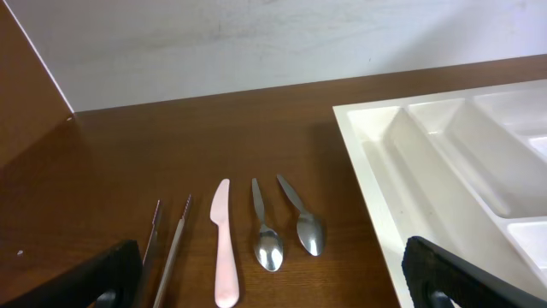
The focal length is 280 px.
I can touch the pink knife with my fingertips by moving 1.7 inches left, 5.7 inches down and 4.0 inches forward.
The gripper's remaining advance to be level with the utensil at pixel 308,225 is 6.0 inches.
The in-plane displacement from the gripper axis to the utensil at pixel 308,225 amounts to 1.4 inches right and 4.6 inches down.
